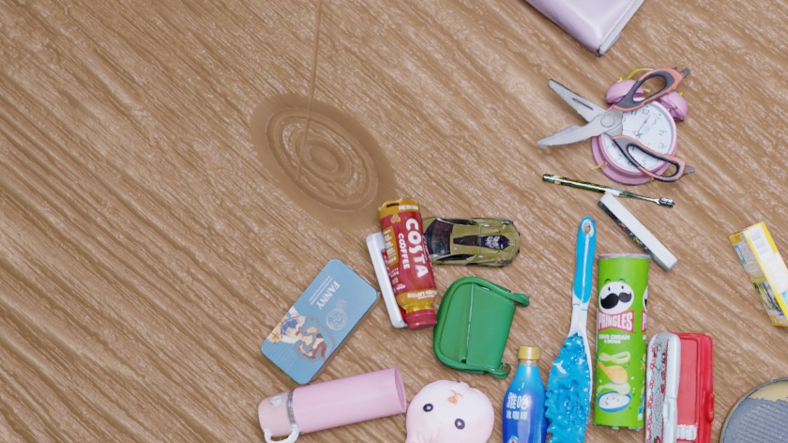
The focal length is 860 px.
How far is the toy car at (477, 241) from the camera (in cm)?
119.5
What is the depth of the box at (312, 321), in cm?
119.8
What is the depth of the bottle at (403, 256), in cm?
116.3
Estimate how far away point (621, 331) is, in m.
1.129
